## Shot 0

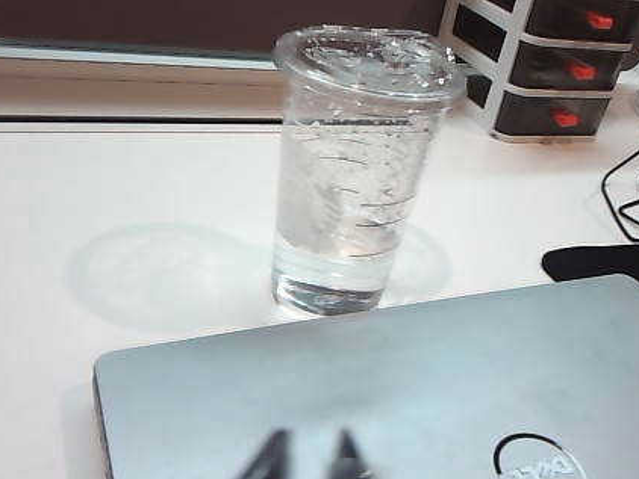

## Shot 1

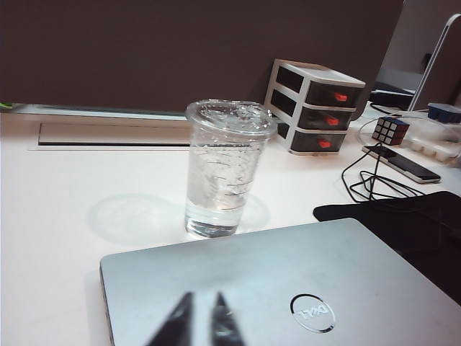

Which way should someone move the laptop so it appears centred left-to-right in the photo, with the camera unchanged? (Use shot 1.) Left.
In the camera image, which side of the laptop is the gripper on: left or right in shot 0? Left.
